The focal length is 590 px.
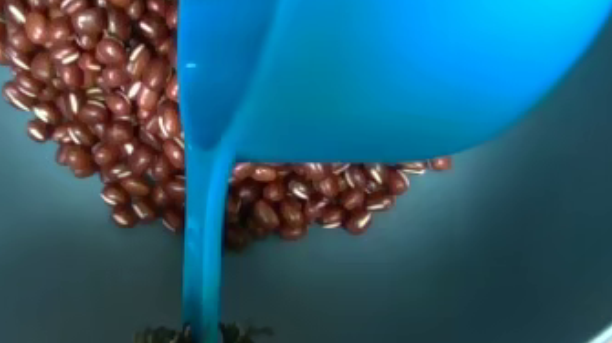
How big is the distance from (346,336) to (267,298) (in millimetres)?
21

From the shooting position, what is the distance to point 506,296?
0.401 feet

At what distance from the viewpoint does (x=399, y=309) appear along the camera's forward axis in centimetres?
13.4

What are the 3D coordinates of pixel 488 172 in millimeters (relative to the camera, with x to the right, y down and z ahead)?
(42, 0, 146)

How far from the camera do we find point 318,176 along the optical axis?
0.150 meters

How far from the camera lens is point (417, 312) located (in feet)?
0.428

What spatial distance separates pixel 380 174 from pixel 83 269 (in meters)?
0.076

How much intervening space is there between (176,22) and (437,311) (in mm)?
85

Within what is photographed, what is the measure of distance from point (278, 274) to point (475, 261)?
45 millimetres

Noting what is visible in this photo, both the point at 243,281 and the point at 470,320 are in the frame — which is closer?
the point at 470,320

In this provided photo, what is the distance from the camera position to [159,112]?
13.8 centimetres

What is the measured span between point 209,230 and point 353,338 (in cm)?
5.7

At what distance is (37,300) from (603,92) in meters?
0.122

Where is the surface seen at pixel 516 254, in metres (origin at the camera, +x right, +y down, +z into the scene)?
(0.042, 0.017, 0.128)

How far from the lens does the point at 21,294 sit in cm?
11.4

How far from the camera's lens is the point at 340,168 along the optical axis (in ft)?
0.493

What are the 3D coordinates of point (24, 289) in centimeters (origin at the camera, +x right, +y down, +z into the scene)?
(-5.8, 2.4, 11.6)

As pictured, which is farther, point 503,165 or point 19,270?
point 503,165

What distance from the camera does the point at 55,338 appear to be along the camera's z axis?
111 mm

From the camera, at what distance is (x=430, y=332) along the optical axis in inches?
4.91
